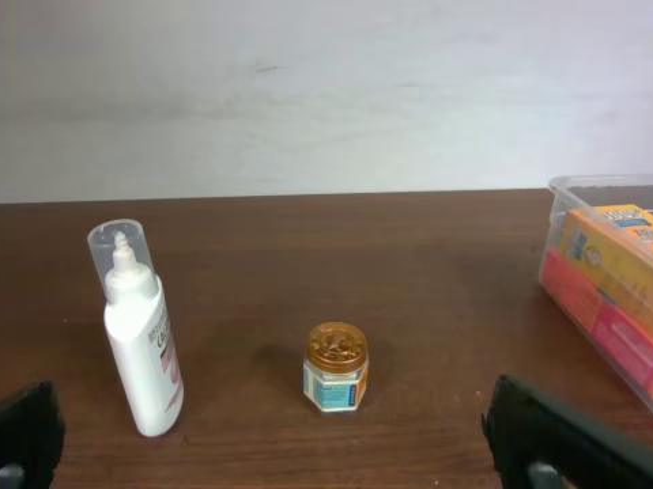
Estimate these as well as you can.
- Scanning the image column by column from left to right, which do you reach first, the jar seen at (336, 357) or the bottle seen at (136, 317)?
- the bottle
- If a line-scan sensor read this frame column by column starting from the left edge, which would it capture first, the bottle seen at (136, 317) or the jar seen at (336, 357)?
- the bottle
